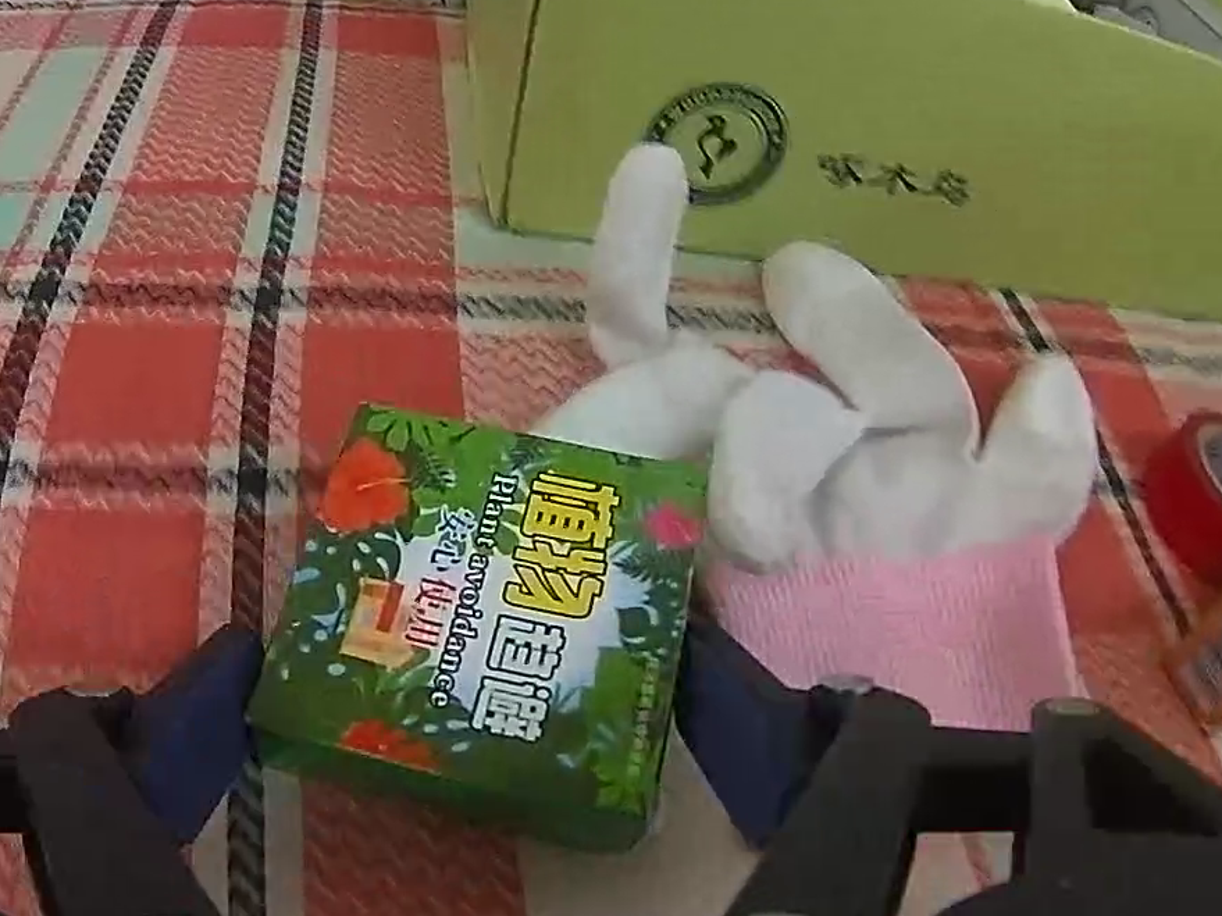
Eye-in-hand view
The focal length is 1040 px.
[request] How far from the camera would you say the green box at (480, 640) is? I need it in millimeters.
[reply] 137 millimeters
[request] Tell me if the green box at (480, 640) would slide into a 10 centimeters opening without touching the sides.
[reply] yes
